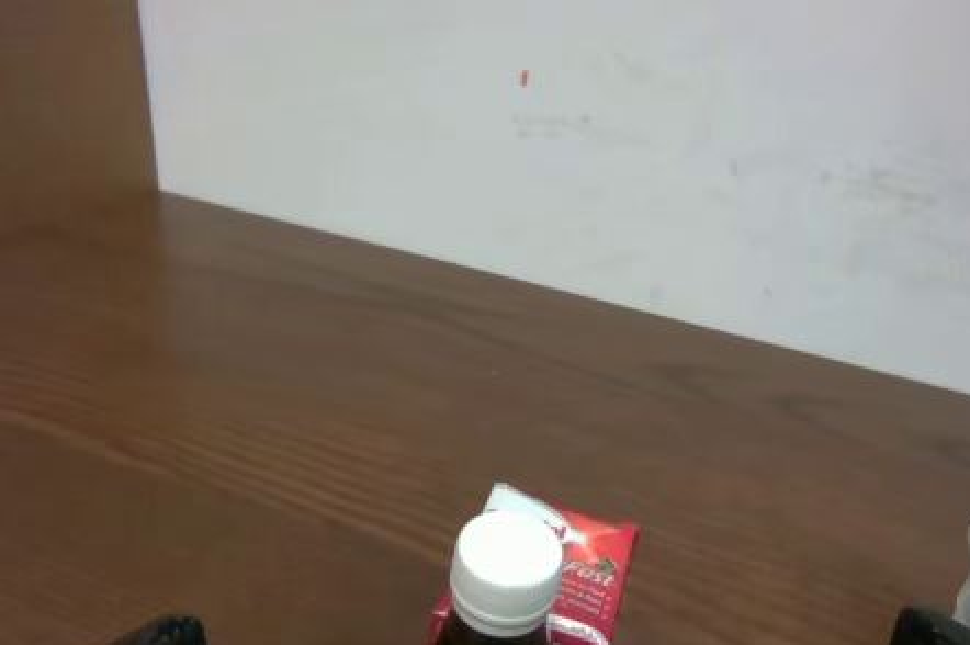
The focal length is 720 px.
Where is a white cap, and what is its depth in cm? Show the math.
Pixel: (505, 573)
Edge pixels: (493, 636), (517, 513)
Size in the image = √((517 - 493)² + (636 - 513)²) = 125 px
Actual size ≈ 3.5 cm
Depth = focal length · actual size / size in the image = 720 · 3.5 / 125 = 20.2 cm
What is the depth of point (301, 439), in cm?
40.5
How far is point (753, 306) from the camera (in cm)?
59.7
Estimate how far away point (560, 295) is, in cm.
63.4
